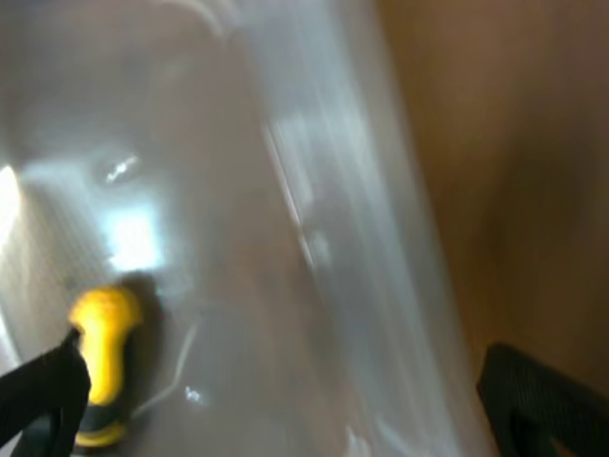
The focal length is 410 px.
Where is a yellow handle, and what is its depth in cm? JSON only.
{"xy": [104, 315], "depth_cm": 19.2}
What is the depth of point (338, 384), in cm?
22.7
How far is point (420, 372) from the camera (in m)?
0.231
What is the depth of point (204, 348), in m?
0.220
